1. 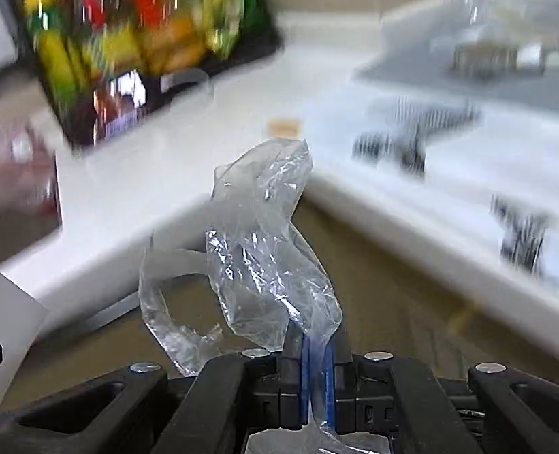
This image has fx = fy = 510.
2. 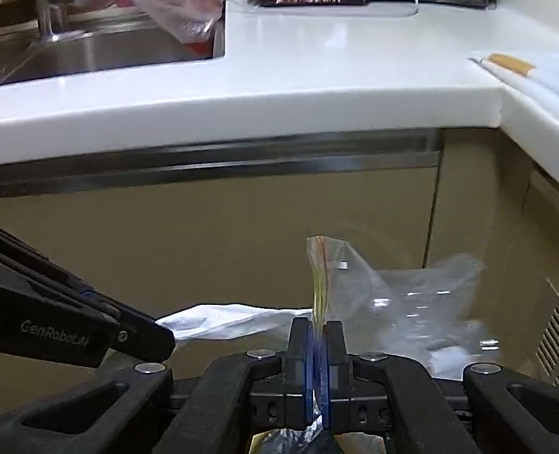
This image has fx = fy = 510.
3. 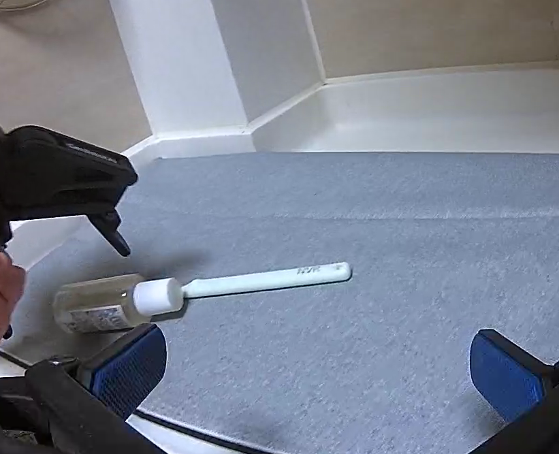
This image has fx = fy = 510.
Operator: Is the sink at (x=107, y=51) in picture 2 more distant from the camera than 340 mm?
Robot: Yes
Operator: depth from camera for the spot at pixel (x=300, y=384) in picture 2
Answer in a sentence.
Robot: I'd estimate 98 mm.
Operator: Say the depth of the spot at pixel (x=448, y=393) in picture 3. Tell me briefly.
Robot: Approximately 207 mm.
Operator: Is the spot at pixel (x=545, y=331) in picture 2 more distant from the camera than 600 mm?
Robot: No
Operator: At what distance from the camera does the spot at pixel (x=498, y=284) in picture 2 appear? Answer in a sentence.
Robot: That's 489 mm.
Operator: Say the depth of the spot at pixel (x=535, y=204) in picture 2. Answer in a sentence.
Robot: Its depth is about 401 mm.
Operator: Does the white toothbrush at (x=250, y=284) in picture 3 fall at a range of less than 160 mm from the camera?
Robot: No
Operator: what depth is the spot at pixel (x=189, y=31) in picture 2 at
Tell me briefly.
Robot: Close to 726 mm.
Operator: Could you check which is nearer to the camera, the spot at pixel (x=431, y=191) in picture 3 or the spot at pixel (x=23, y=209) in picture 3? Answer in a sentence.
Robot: The spot at pixel (x=23, y=209) in picture 3 sits closer.
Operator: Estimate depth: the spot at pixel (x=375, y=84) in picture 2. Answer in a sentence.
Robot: The spot at pixel (x=375, y=84) in picture 2 sits about 400 mm away.
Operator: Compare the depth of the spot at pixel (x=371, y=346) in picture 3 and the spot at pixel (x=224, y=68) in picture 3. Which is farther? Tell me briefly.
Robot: The spot at pixel (x=224, y=68) in picture 3, by depth.
